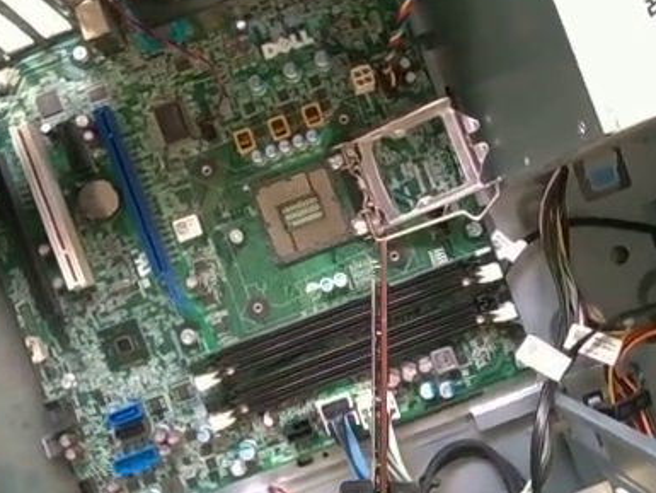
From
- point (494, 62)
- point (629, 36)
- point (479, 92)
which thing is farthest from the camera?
point (479, 92)

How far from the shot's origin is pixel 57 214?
33.6 centimetres

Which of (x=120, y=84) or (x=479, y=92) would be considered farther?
(x=120, y=84)

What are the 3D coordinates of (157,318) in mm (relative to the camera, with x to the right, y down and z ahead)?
(-88, 37, 345)

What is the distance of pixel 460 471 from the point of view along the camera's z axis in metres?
0.353

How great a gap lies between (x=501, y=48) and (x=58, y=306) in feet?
0.800

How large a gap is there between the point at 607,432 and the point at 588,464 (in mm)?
70

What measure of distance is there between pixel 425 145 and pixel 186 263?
136 mm

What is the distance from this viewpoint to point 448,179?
0.347 meters

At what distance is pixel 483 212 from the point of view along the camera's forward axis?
326 millimetres

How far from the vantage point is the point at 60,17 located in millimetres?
337

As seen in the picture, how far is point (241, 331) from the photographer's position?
345 millimetres

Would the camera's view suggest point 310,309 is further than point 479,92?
Yes

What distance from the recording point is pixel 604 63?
0.685 feet

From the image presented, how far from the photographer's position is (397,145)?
0.348m

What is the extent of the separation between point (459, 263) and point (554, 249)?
0.050 meters

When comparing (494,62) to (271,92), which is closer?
(494,62)

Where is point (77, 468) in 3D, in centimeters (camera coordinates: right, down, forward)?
(-13.0, 11.5, 34.1)

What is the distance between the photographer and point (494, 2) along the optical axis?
0.843 ft

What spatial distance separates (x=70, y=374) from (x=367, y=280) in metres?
0.160

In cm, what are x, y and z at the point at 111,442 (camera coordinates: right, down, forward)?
(-11.2, 10.1, 34.2)

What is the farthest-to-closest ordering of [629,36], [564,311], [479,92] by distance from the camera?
[564,311]
[479,92]
[629,36]

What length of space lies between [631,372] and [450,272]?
104mm
